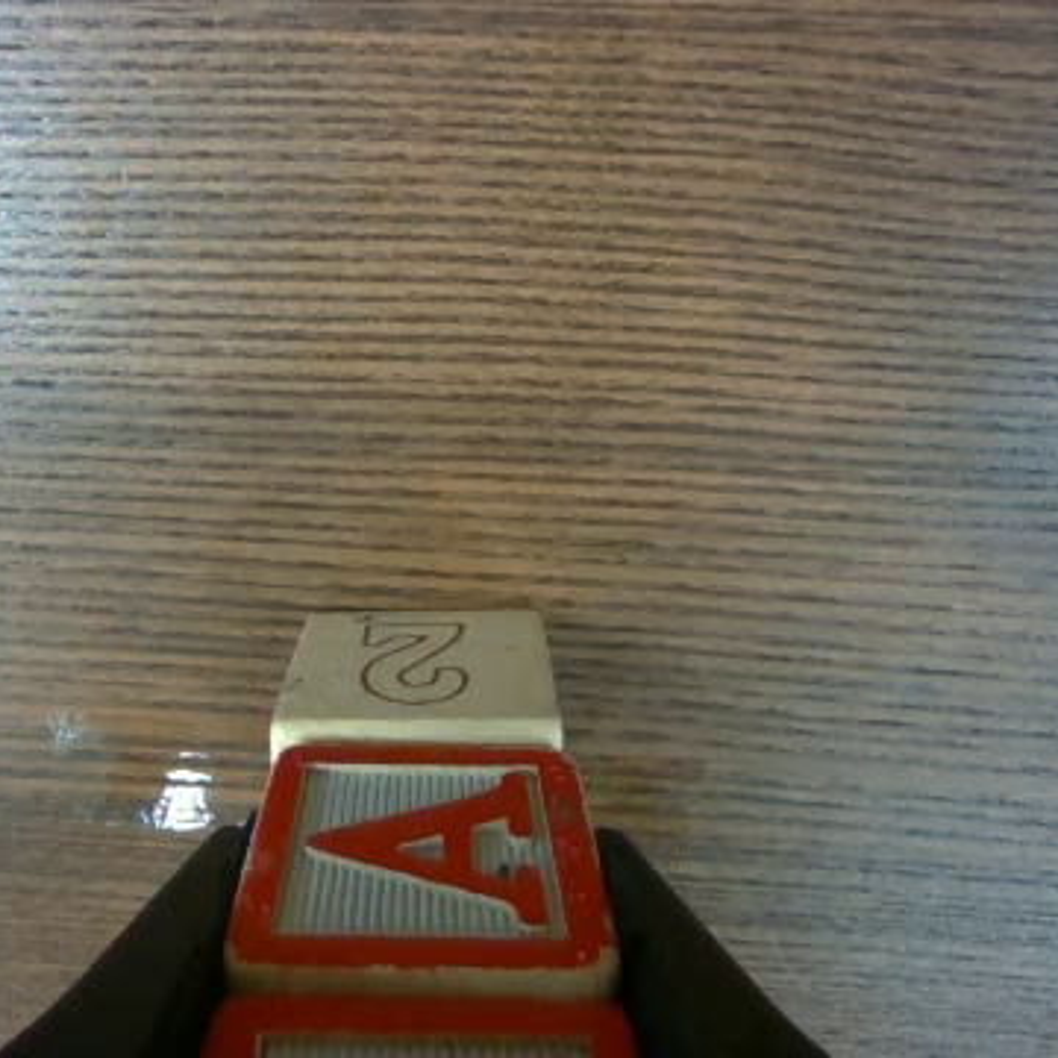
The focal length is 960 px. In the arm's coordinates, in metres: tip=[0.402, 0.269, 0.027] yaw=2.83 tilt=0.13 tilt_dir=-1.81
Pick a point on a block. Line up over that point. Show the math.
Block: pixel (407, 677)
Going straight down, the gripper lands at: (429, 705)
Offset right in the picture ≈ -0.002 m
Offset up in the picture ≈ 0.013 m
Picture right, in the arm's axes = (cos(yaw), sin(yaw)) = (cos(2.83), sin(2.83)) = (-0.952, 0.307)
Picture up, in the arm's axes = (-sin(yaw), cos(yaw)) = (-0.307, -0.952)
Move = offset right · picture right + offset up · picture up = -0.002 · (-0.952, 0.307) + 0.013 · (-0.307, -0.952) = (-0.002, -0.013) m
New position = tip + move = (0.402, 0.269) + (-0.002, -0.013) = (0.400, 0.256) m
Distance to move = √((-0.002)² + (-0.013)²) = 0.013 m
Lined up to begin with (within 0.02 m)? 0.013 < 0.02, so yes
